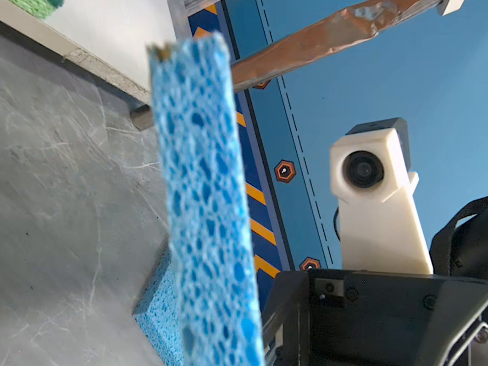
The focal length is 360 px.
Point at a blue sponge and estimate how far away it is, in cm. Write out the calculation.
Position in the image: (193, 91)
Edges: (178, 300), (257, 291)
Span in pixels = √((257 − 178)² + (300 − 291)²) = 80 px
True span ≈ 1.4 cm
Depth = focal length × true span ÷ span in pixels = 360 × 1.4 ÷ 80 = 6.3 cm
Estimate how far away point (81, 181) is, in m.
0.301
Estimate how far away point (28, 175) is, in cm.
25.1
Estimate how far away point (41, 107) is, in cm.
27.8
